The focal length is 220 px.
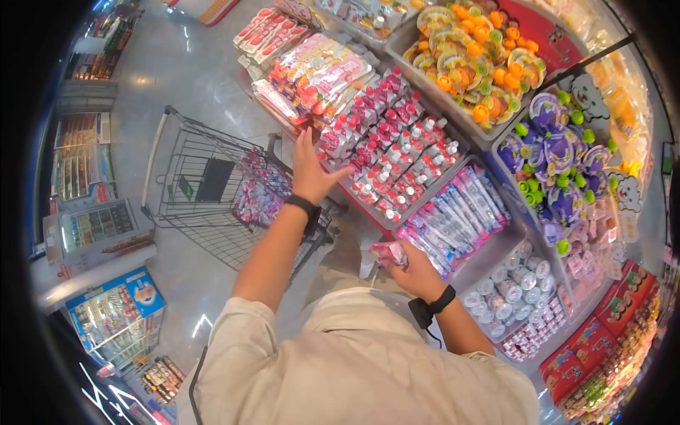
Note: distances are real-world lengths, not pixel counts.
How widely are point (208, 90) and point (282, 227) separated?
1918 mm

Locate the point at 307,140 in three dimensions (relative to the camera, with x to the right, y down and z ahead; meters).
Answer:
(-0.103, -0.151, 0.437)

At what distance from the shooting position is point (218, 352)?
179 millimetres

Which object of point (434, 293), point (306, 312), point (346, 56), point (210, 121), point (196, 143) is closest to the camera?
point (434, 293)

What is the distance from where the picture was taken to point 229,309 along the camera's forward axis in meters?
0.260

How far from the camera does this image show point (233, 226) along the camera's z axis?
1004 mm

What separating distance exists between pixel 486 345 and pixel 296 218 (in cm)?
46.7

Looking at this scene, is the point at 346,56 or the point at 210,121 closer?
the point at 346,56

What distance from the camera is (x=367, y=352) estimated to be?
0.827ft

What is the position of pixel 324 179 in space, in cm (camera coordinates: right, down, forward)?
(-6.4, -6.5, 44.2)

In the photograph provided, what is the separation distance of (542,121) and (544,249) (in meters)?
0.396

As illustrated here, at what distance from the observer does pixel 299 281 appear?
1.465 meters

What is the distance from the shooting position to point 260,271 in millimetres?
333

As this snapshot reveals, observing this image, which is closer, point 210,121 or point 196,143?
point 196,143

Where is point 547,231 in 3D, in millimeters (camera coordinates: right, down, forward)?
(424, 44, 337)

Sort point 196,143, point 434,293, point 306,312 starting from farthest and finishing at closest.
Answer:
point 196,143, point 306,312, point 434,293

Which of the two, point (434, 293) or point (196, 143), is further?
point (196, 143)

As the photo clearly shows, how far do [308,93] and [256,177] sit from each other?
0.607 metres

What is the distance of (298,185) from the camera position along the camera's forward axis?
0.432m

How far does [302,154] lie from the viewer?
431 millimetres

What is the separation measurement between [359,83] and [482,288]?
26.02 inches

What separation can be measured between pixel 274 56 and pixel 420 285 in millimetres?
741

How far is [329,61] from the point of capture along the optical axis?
1.499 feet
